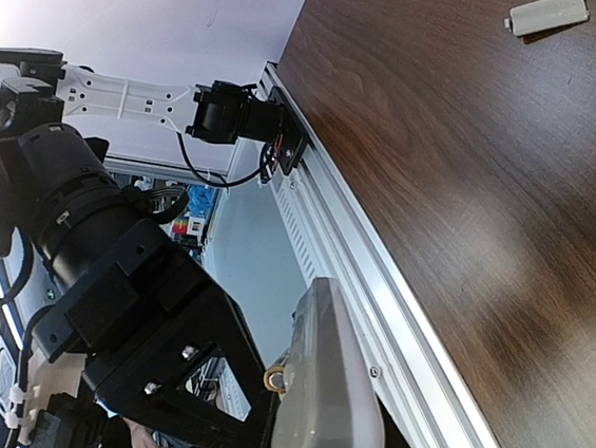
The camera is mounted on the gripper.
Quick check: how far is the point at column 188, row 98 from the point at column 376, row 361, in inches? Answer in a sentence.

The point at column 188, row 98 and the point at column 376, row 361 sit about 15.2 inches from each other.

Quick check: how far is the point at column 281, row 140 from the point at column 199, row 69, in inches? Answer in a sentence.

The point at column 281, row 140 and the point at column 199, row 69 sit about 10.9 inches from each other.

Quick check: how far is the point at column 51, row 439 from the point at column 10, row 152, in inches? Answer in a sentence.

The point at column 51, row 439 and the point at column 10, row 152 sit about 5.4 inches from each other.

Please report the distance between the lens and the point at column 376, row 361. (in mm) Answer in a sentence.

The point at column 376, row 361 sits 295 millimetres from the camera.

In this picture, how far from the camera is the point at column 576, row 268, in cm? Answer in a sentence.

The distance from the camera to the point at column 576, row 268 is 15.4 centimetres.

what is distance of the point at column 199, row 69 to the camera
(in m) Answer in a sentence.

The distance between the lens and the point at column 199, row 69 is 0.644 metres.

